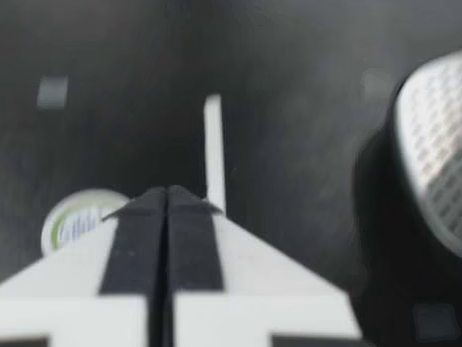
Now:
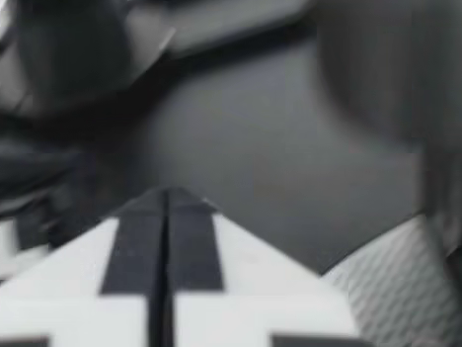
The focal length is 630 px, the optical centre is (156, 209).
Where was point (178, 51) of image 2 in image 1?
out of view
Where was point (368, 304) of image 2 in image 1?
[456, 111]
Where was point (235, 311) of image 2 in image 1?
on the gripper
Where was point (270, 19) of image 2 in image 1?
out of view
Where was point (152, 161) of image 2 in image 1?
out of view
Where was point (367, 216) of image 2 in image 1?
out of view
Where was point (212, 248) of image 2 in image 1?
on the gripper
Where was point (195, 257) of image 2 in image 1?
on the gripper
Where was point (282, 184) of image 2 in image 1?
out of view
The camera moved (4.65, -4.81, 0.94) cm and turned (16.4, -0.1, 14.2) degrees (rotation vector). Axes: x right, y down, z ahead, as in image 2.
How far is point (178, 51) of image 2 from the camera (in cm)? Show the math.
Match in image 1: out of view, so can't triangulate
Depth ~ 67.7 cm
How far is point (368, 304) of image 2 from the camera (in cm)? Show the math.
Match in image 1: (456, 111)
Lens distortion: small
Corrected for the turn = (456, 111) rotated by (-16.4, 0.1, -14.2) degrees = (441, 221)
Parallax in y = 221 - 304 = -83 px
Pixels from centre = 221 - 209 = 12 px
Depth = (focal length * move down - pixels from centre * move ahead) / parallax = (630 * (-4.81) - 12 * 0.94) / (-83) = (-3030.3 - 11.28) / (-83) = -3041.58 / (-83) = 36.6 cm
